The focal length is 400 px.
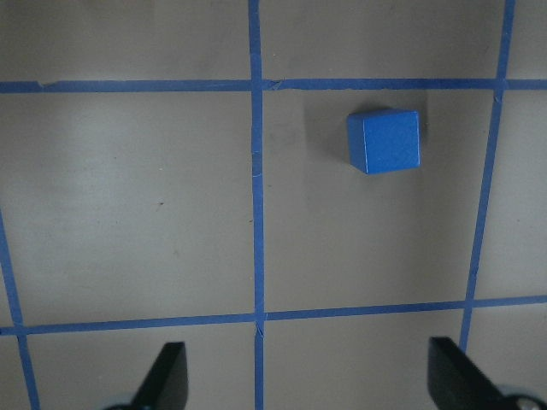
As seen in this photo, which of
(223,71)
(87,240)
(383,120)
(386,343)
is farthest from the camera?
(386,343)

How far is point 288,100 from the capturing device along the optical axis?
0.37m

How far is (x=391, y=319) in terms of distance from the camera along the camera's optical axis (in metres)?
0.45

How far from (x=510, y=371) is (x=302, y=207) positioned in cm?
33.9

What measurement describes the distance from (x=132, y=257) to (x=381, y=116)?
271 mm

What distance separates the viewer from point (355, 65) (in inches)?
14.45

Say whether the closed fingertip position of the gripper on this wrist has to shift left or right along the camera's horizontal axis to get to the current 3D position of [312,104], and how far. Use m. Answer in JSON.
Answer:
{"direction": "right", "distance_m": 0.023}

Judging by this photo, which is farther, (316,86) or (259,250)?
(259,250)

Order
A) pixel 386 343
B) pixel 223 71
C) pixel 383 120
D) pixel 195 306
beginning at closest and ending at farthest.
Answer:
pixel 383 120 → pixel 223 71 → pixel 195 306 → pixel 386 343

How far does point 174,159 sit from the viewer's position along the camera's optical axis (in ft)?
1.23

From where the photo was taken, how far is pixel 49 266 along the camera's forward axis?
39.0 cm

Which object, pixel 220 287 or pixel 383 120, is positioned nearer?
pixel 383 120

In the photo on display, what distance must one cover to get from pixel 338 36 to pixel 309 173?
0.13m

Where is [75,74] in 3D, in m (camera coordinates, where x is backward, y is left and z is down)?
(-0.346, 0.174, -0.114)

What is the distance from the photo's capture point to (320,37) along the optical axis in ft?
1.17

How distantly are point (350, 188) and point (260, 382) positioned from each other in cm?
24.2

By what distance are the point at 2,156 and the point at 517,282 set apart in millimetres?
545

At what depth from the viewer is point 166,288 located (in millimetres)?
408

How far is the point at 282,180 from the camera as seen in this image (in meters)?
0.39

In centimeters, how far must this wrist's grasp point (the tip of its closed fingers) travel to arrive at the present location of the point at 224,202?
24.5

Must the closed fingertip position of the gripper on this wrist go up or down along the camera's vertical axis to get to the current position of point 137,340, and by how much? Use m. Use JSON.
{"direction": "down", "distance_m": 0.086}

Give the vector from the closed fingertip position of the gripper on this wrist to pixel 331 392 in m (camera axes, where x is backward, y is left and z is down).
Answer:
(-0.304, -0.054, 0.162)

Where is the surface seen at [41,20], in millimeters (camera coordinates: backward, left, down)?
(-332, 197, -155)

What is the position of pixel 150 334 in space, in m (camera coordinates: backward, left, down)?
(-0.421, 0.132, 0.137)

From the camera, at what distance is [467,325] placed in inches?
18.00

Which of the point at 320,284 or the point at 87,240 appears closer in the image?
the point at 87,240

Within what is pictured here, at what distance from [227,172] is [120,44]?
0.474ft
